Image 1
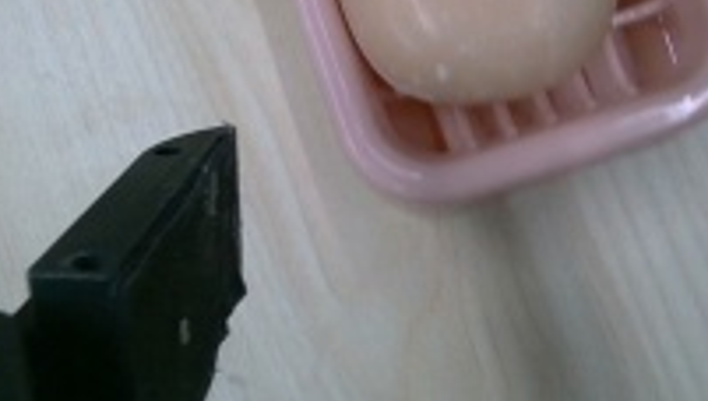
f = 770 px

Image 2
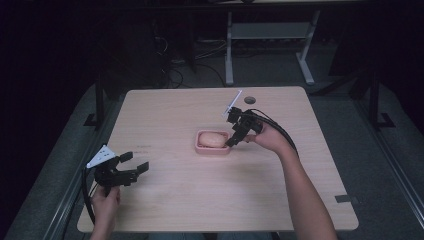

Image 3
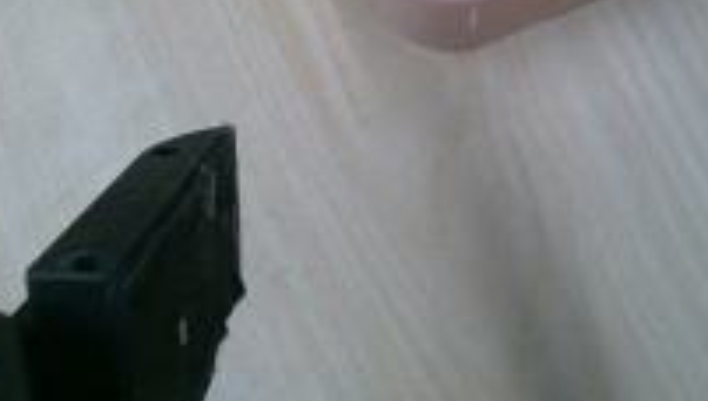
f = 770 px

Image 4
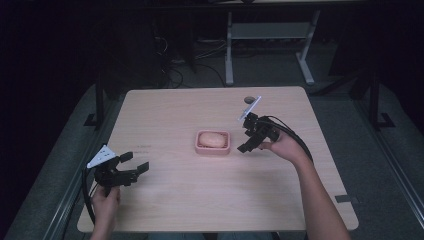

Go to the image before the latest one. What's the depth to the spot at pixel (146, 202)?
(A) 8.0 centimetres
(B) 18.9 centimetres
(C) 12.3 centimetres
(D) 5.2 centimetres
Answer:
A
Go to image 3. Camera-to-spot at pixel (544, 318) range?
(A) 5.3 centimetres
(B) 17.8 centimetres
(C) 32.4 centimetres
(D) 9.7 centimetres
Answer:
B
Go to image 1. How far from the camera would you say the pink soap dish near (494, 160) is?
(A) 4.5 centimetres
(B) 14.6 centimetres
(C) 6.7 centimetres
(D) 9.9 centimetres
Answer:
B
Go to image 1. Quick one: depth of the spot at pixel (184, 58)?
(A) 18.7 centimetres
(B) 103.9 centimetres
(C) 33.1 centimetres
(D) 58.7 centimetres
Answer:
A
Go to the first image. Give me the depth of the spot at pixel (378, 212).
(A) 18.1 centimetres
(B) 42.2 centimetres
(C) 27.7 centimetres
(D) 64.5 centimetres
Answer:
A
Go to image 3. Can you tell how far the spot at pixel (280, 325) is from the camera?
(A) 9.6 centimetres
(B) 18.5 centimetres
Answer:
B
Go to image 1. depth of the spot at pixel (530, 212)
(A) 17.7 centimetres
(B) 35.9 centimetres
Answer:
A
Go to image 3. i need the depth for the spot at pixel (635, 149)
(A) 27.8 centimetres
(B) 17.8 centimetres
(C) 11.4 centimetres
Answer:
B
